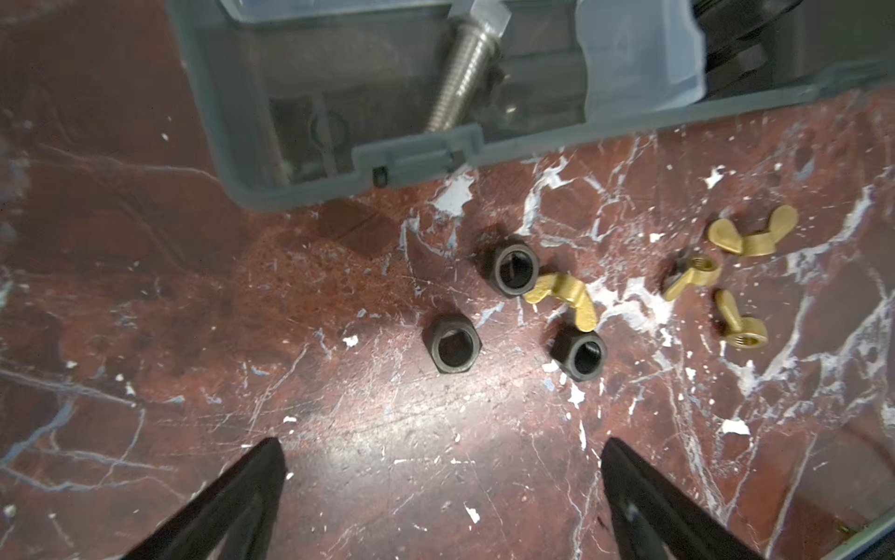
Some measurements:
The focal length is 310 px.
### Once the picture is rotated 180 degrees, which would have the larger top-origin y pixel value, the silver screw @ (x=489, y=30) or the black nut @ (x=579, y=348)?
The silver screw

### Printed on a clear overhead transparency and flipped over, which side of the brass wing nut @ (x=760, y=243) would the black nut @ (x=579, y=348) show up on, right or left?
Right

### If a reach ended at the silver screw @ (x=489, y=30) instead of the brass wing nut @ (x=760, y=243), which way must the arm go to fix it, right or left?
Right

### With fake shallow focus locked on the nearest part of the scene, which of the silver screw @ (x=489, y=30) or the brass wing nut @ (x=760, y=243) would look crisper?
The silver screw

